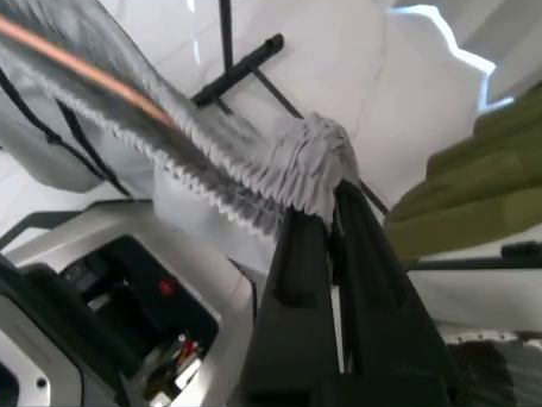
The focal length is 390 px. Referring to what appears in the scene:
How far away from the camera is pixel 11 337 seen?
0.310 meters

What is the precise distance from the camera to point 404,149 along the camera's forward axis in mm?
1141

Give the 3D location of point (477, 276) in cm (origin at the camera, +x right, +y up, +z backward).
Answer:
(63.5, -22.5, -114.2)

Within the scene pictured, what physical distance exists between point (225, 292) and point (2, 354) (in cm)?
49.2

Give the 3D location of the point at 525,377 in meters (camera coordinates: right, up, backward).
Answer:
(0.593, -0.406, -0.854)

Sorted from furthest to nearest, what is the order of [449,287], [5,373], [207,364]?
[449,287], [207,364], [5,373]

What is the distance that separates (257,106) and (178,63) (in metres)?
0.260

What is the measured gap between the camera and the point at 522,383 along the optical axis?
2.843 ft

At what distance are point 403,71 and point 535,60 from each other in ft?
1.171

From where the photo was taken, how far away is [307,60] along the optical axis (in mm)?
1164

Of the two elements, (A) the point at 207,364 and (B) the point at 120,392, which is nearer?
(B) the point at 120,392

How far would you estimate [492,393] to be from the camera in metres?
0.949

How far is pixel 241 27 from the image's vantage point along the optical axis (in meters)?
1.163

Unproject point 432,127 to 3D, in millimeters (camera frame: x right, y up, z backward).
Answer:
(500, 234, -1156)

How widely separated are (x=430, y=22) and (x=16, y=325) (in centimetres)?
133.8

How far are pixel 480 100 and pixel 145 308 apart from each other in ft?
3.721

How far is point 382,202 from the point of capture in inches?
43.78

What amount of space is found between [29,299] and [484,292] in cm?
119.2

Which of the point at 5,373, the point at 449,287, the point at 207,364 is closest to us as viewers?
the point at 5,373

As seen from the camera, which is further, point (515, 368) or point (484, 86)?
point (484, 86)

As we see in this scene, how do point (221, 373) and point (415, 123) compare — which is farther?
point (415, 123)

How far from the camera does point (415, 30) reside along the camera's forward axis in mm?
1201

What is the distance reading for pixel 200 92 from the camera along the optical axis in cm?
109.0
